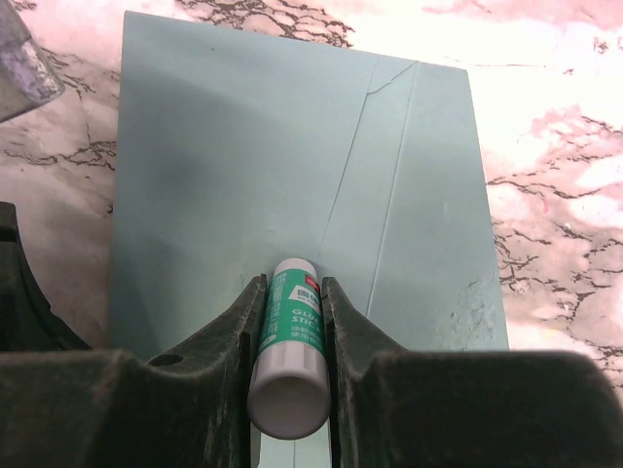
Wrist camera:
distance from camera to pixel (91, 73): 14.6 cm
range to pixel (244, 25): 14.2 cm
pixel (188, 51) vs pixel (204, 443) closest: pixel (204, 443)
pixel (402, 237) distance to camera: 15.7 cm
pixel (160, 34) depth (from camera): 14.3 cm
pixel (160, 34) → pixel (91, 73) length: 3.1 cm
